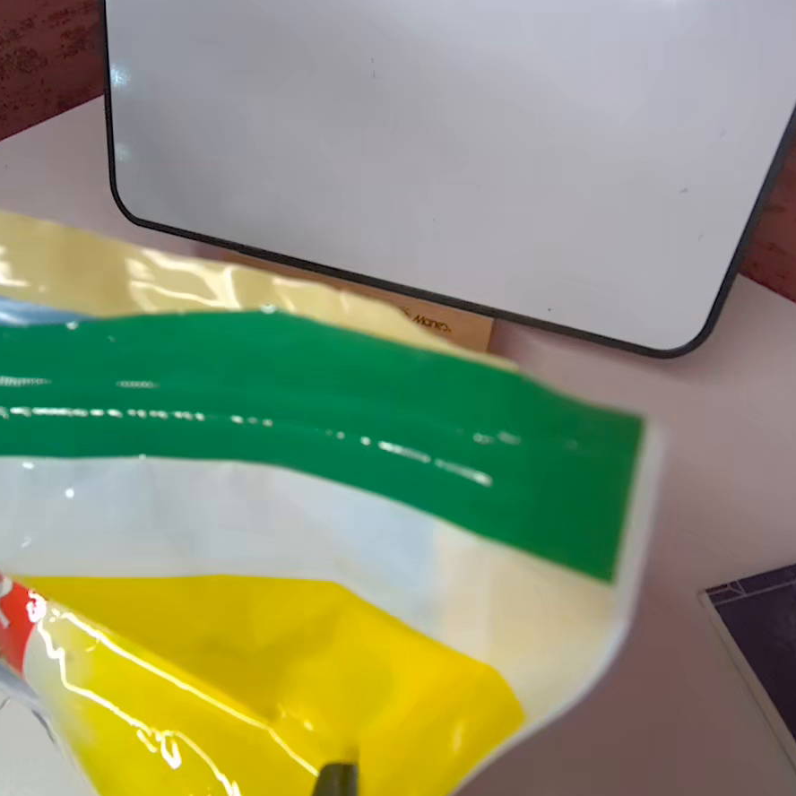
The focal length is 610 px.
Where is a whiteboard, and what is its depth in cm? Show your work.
Position in the image: (483, 118)
Edge pixels: (110, 140), (788, 140)
Size in the image = 788 − 110 = 678 px
Real size ≈ 41.5 cm
Distance = focal length × real size ÷ size in the image = 610 × 41.5 ÷ 678 = 37.3 cm
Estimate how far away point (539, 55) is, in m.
0.323
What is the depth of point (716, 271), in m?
0.335
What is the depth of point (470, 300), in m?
0.389
